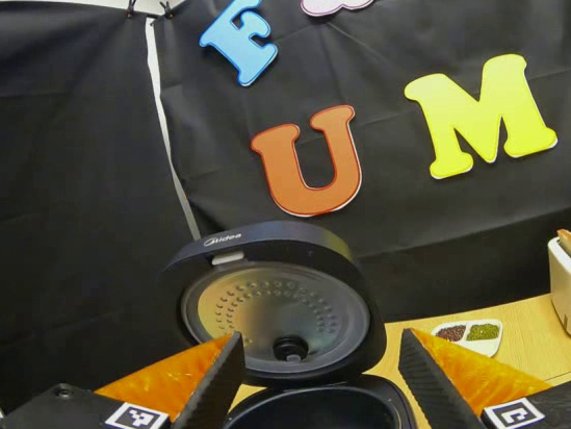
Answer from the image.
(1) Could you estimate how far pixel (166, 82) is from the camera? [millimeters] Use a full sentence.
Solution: Pixel (166, 82) sits 1012 mm from the camera.
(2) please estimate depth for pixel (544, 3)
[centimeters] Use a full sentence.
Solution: From the viewpoint of this photo, pixel (544, 3) is 46.8 cm away.
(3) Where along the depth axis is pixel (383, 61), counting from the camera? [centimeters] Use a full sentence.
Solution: The camera sees pixel (383, 61) at a depth of 72.7 cm.
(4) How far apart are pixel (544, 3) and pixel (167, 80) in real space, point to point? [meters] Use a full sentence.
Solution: A string stretched from pixel (544, 3) to pixel (167, 80) would measure 1.184 m.
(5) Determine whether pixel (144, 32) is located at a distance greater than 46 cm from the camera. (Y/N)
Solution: Y
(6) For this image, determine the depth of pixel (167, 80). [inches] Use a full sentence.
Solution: The camera sees pixel (167, 80) at a depth of 39.8 in.
